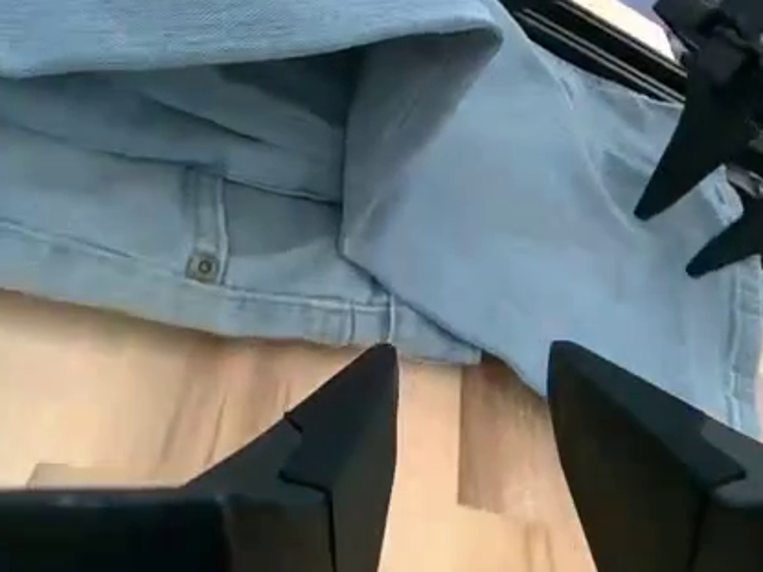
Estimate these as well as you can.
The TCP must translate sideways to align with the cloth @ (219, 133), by 9 cm to the left.
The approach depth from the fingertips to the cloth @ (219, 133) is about 13 cm.
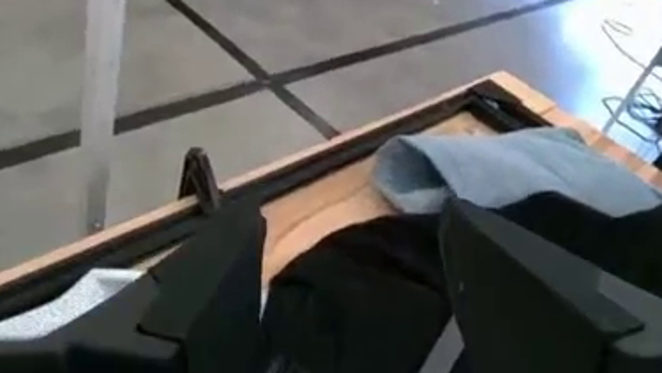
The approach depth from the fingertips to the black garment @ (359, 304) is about 30 cm.
